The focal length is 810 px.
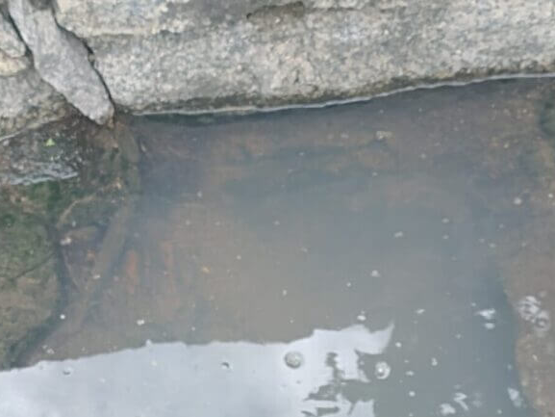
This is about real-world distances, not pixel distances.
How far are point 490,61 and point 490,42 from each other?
87 millimetres

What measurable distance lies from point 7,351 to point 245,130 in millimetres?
951

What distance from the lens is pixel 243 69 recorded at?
7.78ft

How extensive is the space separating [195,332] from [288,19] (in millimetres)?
908

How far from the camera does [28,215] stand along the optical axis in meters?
2.41

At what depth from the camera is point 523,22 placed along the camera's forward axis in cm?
232

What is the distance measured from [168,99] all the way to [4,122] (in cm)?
49

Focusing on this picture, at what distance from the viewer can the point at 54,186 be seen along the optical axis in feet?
8.04

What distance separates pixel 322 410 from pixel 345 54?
101 centimetres

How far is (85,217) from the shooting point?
2408 mm

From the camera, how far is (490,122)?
2.48 meters

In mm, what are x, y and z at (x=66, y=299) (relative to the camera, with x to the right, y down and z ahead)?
(-598, 257, 2301)

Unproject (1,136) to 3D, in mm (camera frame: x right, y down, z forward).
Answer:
(-844, -221, 2481)

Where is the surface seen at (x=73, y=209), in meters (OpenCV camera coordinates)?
(-0.61, 0.00, 2.42)

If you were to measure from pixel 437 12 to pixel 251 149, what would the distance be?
686 millimetres

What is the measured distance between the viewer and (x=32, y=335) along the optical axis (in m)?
2.25

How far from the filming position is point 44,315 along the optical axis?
7.44 ft

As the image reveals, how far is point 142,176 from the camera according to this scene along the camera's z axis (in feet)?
8.11
